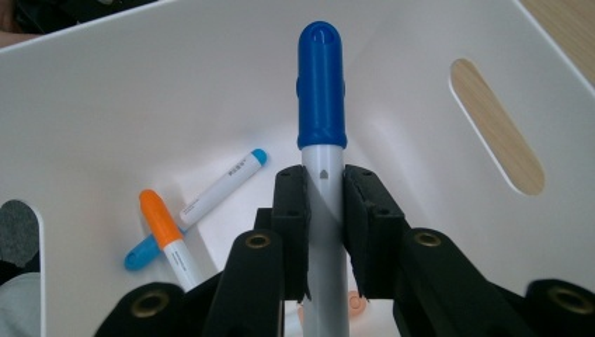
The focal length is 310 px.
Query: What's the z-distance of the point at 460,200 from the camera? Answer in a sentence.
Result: Relative to the camera, the point at 460,200 sits at a depth of 21 cm.
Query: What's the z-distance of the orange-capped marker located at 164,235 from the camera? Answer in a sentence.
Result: Relative to the camera, the orange-capped marker located at 164,235 sits at a depth of 22 cm.
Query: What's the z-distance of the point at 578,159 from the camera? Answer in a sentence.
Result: Relative to the camera, the point at 578,159 sits at a depth of 12 cm.
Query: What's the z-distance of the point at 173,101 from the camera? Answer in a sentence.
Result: Relative to the camera, the point at 173,101 sits at a depth of 20 cm.
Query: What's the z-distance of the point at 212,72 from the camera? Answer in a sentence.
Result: Relative to the camera, the point at 212,72 sits at a depth of 19 cm.
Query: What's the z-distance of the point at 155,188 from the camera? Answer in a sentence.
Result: Relative to the camera, the point at 155,188 sits at a depth of 25 cm.
